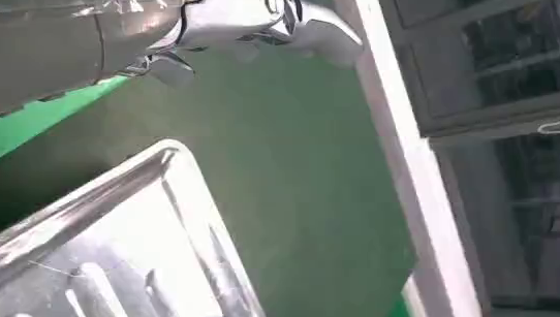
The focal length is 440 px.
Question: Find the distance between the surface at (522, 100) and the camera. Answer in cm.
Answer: 225.0

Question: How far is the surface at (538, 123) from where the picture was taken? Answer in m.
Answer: 2.198

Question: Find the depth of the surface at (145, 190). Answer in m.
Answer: 0.261

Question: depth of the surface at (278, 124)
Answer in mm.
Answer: 503

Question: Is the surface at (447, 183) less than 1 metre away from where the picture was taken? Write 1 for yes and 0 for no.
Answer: 0

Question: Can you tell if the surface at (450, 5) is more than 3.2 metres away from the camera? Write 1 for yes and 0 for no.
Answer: 0

